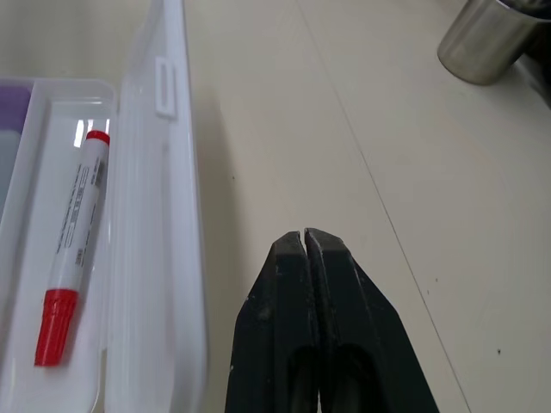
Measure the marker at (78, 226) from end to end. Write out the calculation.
True span ≈ 12.9 cm
Endpoints: (45, 366), (101, 131)
Span in pixels = sqrt((101 - 45)^2 + (366 - 131)^2) = 242 px
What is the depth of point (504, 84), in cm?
35.2
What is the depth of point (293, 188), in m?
0.227
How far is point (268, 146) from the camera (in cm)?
23.9
